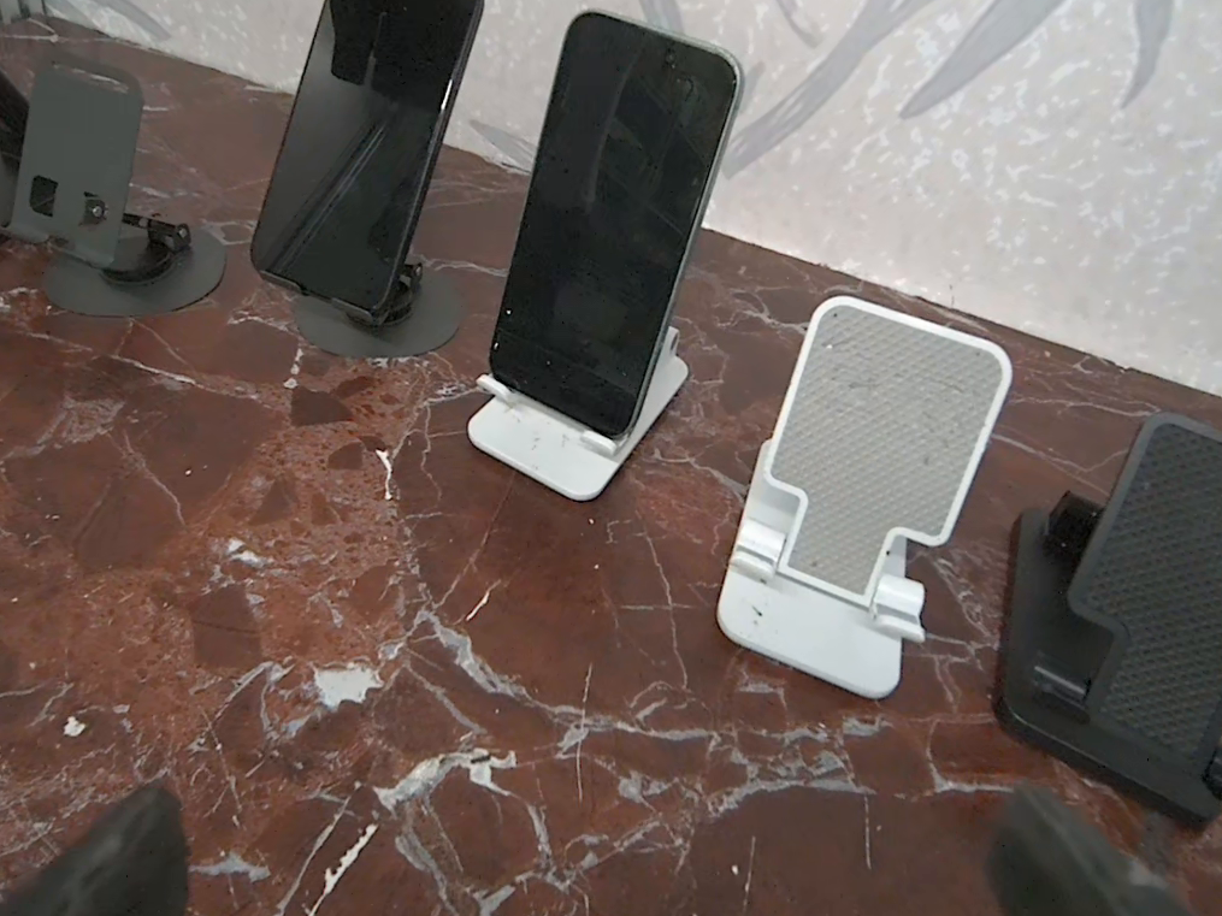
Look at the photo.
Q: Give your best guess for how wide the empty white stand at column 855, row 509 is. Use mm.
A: 69 mm
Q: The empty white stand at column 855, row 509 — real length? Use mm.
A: 123 mm
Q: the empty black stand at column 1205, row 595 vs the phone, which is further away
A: The phone
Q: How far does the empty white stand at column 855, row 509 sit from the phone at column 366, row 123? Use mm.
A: 254 mm
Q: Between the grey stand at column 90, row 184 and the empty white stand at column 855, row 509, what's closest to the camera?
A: The empty white stand
